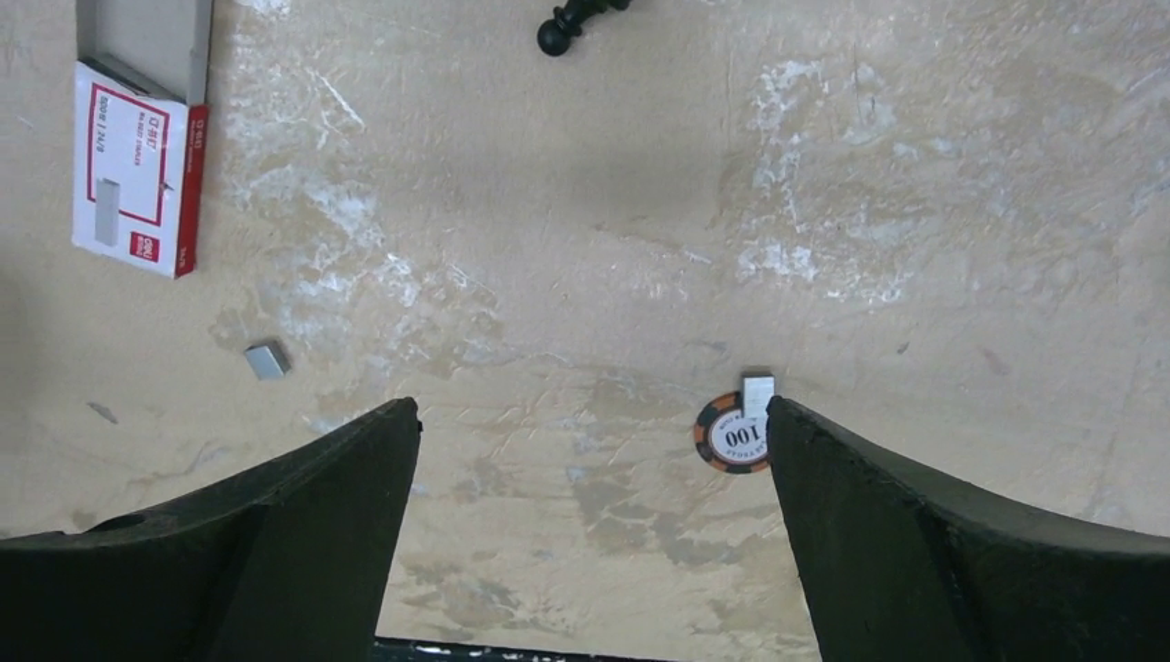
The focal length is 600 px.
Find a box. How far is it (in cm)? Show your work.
Location: (144, 37)
Opposite edges: (75, 136), (206, 138)
Span in the image = √((206 - 75)² + (138 - 136)²) = 131 px
Actual span ≈ 4.3 cm
Depth = focal length · actual span / span in the image = 600 · 4.3 / 131 = 19.7 cm
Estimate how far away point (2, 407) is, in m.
0.280
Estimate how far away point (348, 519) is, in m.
0.107
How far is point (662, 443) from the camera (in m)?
0.258
